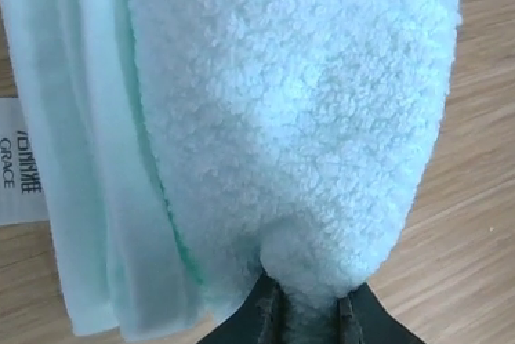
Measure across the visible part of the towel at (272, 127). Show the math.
Real span ≈ 8.9 cm
Opposite edges: (31, 127), (438, 127)
Apparent span = 438 - 31 = 407 px
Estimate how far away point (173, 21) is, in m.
0.101
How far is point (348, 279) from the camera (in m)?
0.122
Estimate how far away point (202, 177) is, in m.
0.114
